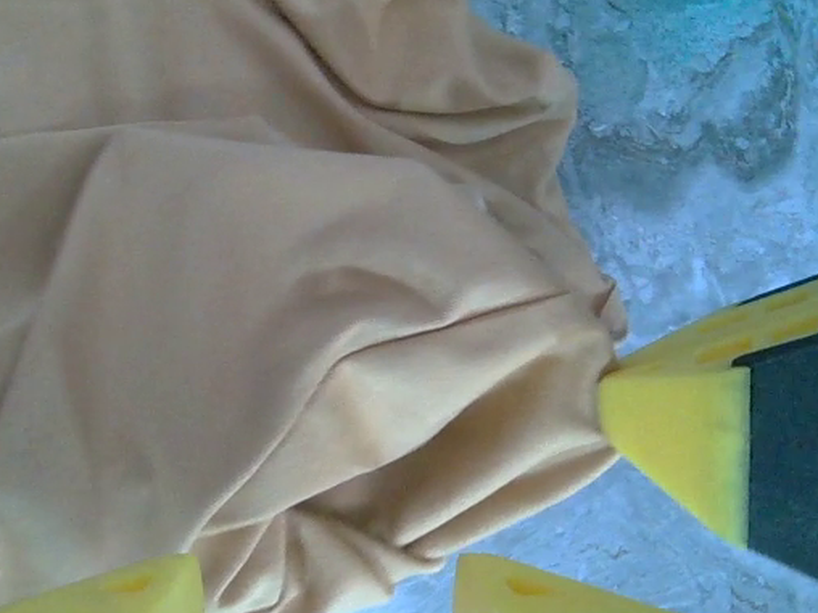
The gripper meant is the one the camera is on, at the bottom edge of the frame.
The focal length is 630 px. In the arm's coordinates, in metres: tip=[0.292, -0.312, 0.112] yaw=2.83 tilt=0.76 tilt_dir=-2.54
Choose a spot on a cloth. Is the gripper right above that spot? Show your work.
Cloth: at (187, 258)
Going straight down, the gripper lands at: (215, 542)
Error right in the image ≈ -0.005 m
Error up in the image ≈ 0.065 m
Image right, in the arm's axes = (cos(yaw), sin(yaw)) = (cos(2.83), sin(2.83)) = (-0.952, 0.307)
Image up, in the arm's axes = (-sin(yaw), cos(yaw)) = (-0.307, -0.952)
Move = error right × image right + error up × image up = -0.005 × (-0.952, 0.307) + 0.065 × (-0.307, -0.952) = (-0.015, -0.063) m
Target = tip + move = (0.292, -0.312) + (-0.015, -0.063) = (0.277, -0.375) m
Distance to move = √((-0.015)² + (-0.063)²) = 0.065 m
Lined up (within 0.02 m)? 0.065 ≥ 0.02, so no
